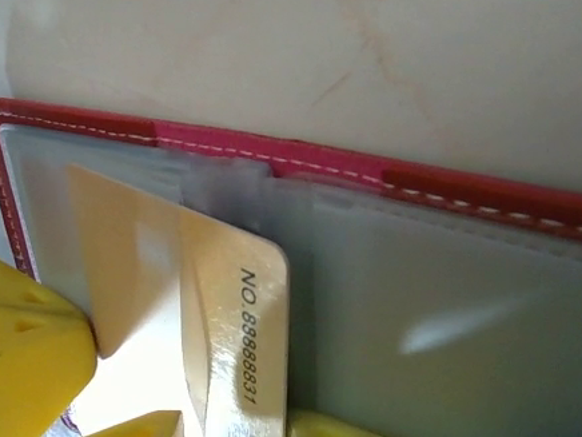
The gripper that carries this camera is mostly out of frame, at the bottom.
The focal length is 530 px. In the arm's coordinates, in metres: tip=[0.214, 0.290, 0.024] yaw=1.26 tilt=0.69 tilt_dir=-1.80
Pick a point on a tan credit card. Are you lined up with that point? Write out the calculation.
Tan credit card: at (235, 328)
Going straight down, the gripper lands at: (233, 435)
Offset right in the picture ≈ 0.000 m
Offset up in the picture ≈ 0.023 m
Picture right, in the arm's axes = (cos(yaw), sin(yaw)) = (cos(1.26), sin(1.26)) = (0.306, 0.952)
Picture up, in the arm's axes = (-sin(yaw), cos(yaw)) = (-0.952, 0.306)
Move = offset right * picture right + offset up * picture up = 0.000 * (0.306, 0.952) + 0.023 * (-0.952, 0.306) = (-0.022, 0.007) m
Goal = tip + move = (0.214, 0.290) + (-0.022, 0.007) = (0.192, 0.297) m
Distance to move = sqrt((-0.022)^2 + 0.007^2) = 0.023 m
Lined up (within 0.02 m)? 0.023 >= 0.02, so no
